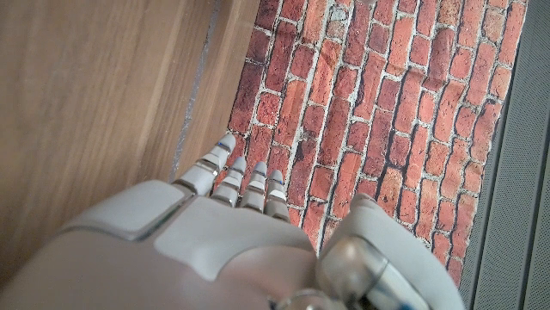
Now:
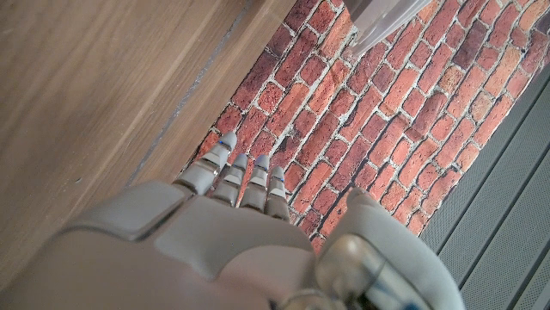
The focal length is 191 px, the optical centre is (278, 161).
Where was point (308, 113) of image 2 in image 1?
[313, 108]
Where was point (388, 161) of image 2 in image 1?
[417, 122]
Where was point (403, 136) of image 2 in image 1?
[422, 90]
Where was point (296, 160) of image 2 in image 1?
[318, 163]
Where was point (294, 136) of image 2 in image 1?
[307, 138]
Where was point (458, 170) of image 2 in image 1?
[496, 100]
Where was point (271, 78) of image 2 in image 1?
[263, 88]
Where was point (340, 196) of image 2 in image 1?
[380, 182]
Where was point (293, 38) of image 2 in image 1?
[270, 37]
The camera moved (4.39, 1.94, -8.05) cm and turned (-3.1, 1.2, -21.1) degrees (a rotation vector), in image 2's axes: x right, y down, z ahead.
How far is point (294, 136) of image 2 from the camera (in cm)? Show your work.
Same point in image 1: (307, 138)
Lens distortion: small
With the camera's turn undone = (307, 138) rotated by (3.1, -1.2, 21.1) degrees = (311, 139)
Shift in x = 311 − 294 = 17 px
Pixels from centre = 311 − 278 = 33 px
Depth = (focal length × move right − pixels from centre × move ahead) / shift = (191 × 4.39 − 33 × (-8.05)) / 17 = (838.49 − (-265.65)) / 17 = 1104.14 / 17 = 64.9 cm
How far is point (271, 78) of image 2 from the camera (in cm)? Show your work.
Same point in image 1: (263, 88)
Lens distortion: small, but non-square pixels can throw off triangulation
Estimated depth ≈ 61.9 cm
